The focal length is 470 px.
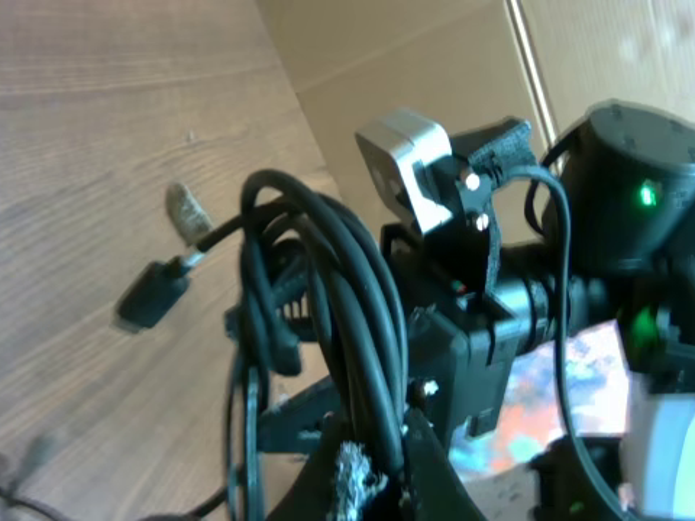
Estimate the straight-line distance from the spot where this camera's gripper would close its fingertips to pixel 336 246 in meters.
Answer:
0.038

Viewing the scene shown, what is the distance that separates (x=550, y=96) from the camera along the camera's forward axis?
79.8cm

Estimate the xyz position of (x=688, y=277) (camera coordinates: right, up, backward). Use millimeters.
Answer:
(167, -8, -215)

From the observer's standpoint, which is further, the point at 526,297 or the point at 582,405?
the point at 582,405

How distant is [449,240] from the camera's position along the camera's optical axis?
20.0cm

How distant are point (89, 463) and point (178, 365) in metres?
0.133

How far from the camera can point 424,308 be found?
188mm

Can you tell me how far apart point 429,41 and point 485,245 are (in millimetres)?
749

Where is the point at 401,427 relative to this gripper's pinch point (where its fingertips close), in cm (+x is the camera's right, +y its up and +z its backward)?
(0.2, 0.5, 1.4)

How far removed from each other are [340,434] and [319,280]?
2.9cm

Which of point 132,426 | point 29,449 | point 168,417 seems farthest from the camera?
point 168,417

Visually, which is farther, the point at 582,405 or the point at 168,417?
the point at 582,405

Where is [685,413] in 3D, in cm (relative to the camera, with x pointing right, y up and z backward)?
(19.9, -9.0, -25.8)

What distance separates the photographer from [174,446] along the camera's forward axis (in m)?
0.523

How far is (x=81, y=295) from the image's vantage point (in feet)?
1.576

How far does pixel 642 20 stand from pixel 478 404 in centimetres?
80.5

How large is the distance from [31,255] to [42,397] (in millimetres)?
127

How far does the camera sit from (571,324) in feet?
0.752

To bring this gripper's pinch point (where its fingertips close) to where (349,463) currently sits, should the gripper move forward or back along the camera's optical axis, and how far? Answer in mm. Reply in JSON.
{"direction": "back", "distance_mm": 23}

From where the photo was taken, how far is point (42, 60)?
1.668 feet

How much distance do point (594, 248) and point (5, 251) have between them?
1.535 ft

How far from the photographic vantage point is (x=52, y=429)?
0.428 metres

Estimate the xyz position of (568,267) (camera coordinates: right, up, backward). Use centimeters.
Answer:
(11.0, -0.3, -22.5)

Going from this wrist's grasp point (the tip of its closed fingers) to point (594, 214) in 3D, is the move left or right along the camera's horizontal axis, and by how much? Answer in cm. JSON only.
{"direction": "right", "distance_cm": 10.5}

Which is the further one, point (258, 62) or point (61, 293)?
point (258, 62)

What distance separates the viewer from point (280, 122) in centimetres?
87.3

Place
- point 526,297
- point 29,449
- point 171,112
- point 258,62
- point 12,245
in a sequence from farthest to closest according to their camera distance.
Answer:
point 258,62
point 171,112
point 12,245
point 29,449
point 526,297
